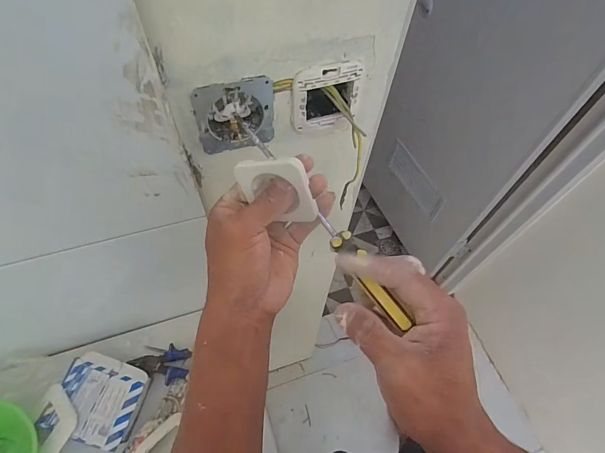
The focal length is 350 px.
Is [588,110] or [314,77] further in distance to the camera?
[588,110]

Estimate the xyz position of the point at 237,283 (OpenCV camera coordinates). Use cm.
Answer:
(-4.7, 4.1, 25.5)

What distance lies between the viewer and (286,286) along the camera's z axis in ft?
0.948

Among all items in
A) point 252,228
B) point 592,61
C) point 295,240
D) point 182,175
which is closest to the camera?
point 252,228

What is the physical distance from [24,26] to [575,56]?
54.60 inches

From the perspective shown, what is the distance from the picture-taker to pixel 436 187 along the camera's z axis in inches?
54.49

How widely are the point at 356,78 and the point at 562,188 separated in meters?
0.886

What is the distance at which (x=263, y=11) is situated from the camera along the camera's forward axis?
0.259 m

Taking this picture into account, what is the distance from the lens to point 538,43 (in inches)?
34.68

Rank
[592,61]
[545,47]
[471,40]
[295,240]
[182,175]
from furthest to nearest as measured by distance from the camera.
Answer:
[471,40], [545,47], [592,61], [182,175], [295,240]

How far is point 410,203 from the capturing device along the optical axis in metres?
1.565

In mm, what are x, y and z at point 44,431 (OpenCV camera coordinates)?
(-360, 286, 492)

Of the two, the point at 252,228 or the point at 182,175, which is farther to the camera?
the point at 182,175

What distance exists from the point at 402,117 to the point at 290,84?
1.204 m

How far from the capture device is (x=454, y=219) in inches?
53.42

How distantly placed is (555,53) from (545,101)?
0.364ft

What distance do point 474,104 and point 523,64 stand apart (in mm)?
198

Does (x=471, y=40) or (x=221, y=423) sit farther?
(x=471, y=40)

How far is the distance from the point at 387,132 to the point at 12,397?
1406mm

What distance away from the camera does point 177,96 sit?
28.9cm

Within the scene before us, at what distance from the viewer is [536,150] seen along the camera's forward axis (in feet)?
3.100

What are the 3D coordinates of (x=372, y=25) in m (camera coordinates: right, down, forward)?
(0.058, -0.168, 0.294)

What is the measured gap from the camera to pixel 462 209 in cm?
130.7
